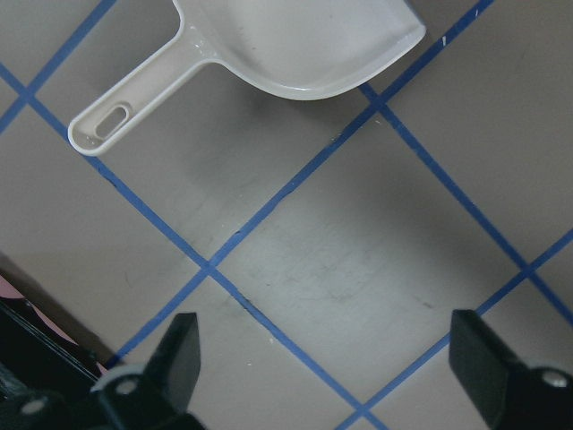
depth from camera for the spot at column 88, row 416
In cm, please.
9.5 cm.
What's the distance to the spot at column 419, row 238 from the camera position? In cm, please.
43.1 cm.
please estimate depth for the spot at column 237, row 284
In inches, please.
17.3 in.
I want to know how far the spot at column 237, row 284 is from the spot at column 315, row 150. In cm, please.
16.1 cm.
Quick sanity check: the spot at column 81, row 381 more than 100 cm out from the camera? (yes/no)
No.
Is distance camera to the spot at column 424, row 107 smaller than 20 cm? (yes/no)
No.
